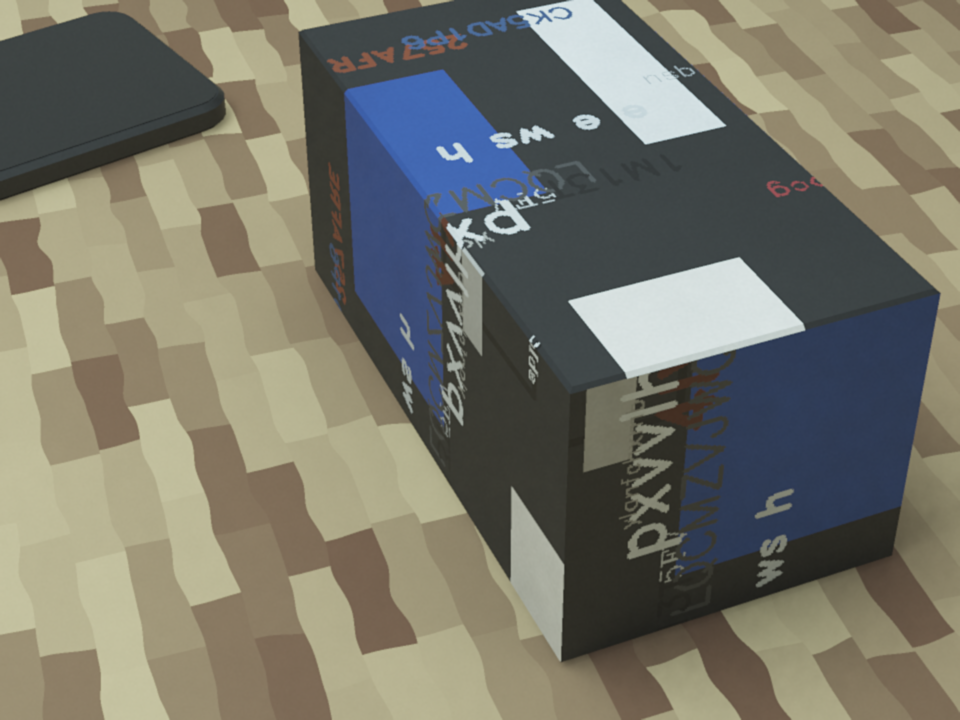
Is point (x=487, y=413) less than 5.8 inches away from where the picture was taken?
nope
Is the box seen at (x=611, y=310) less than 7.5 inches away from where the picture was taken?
nope
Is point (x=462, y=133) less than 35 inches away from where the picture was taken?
yep
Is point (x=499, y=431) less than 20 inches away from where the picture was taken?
yep
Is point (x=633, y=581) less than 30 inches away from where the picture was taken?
yep
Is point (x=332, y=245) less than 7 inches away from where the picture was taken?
nope
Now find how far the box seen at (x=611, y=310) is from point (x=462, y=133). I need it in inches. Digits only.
2.6
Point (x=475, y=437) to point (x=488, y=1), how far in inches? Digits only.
4.4
